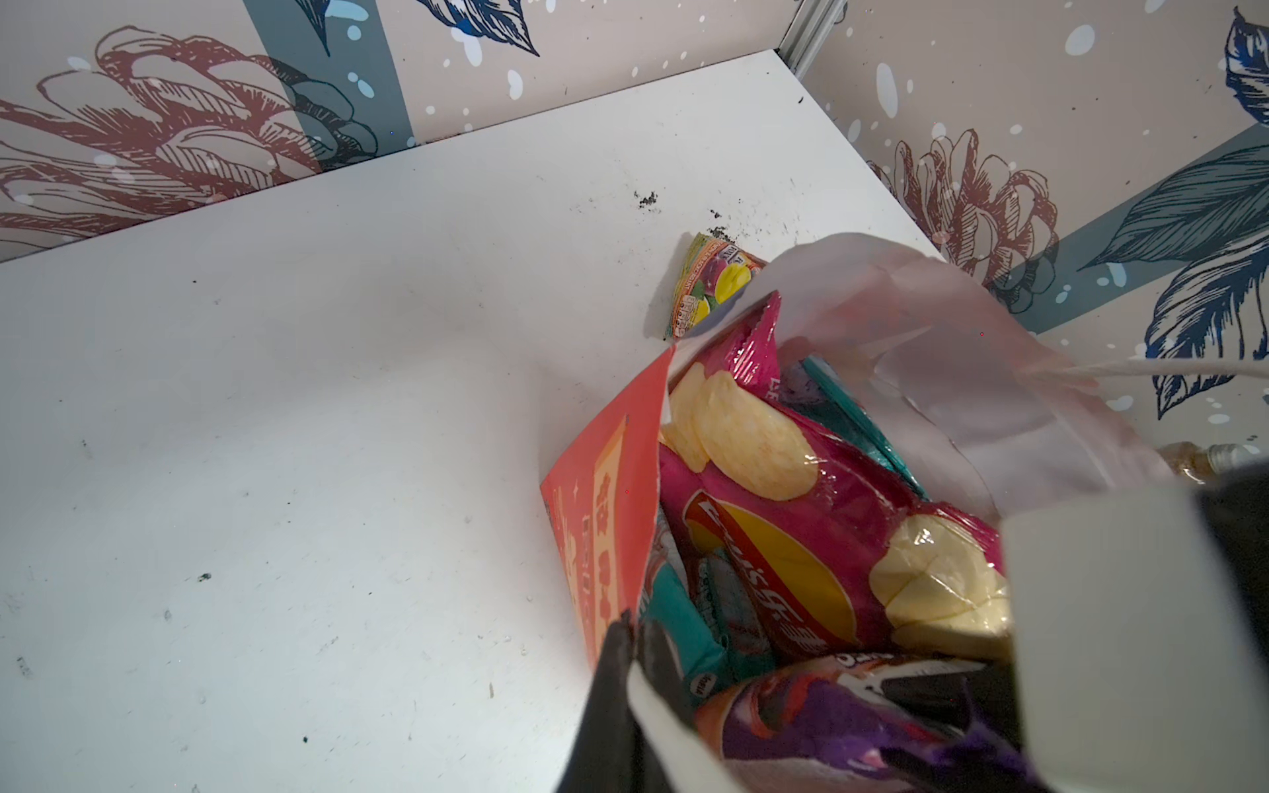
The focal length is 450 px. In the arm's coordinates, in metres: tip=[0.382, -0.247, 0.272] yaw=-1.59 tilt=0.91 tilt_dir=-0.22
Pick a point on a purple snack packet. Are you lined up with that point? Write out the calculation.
Purple snack packet: at (809, 721)
Where the gripper would land if lowered straight down: (538, 615)
Error right in the picture ≈ 0.072 m
Error up in the picture ≈ -0.026 m
Picture right, in the arm's axes = (cos(yaw), sin(yaw)) = (cos(-1.59), sin(-1.59)) = (-0.019, -1.000)
Picture up, in the arm's axes = (-sin(yaw), cos(yaw)) = (1.000, -0.019)
Move = error right · picture right + error up · picture up = 0.072 · (-0.019, -1.000) + (-0.026) · (1.000, -0.019) = (-0.027, -0.072) m
New position = tip + move = (0.382, -0.247) + (-0.027, -0.072) = (0.355, -0.319) m
Length of the move = √((-0.027)² + (-0.072)²) = 0.077 m
Lined up (within 0.02 m)? 0.077 ≥ 0.02, so no
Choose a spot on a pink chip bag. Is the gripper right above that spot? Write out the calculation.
Pink chip bag: at (789, 521)
Where the gripper would land if lowered straight down: (538, 615)
Error right in the picture ≈ 0.085 m
Error up in the picture ≈ 0.035 m
Picture right, in the arm's axes = (cos(yaw), sin(yaw)) = (cos(-1.59), sin(-1.59)) = (-0.019, -1.000)
Picture up, in the arm's axes = (-sin(yaw), cos(yaw)) = (1.000, -0.019)
Move = error right · picture right + error up · picture up = 0.085 · (-0.019, -1.000) + 0.035 · (1.000, -0.019) = (0.033, -0.086) m
New position = tip + move = (0.382, -0.247) + (0.033, -0.086) = (0.415, -0.333) m
Length of the move = √(0.033² + (-0.086)²) = 0.092 m
Lined up (within 0.02 m)? 0.092 ≥ 0.02, so no
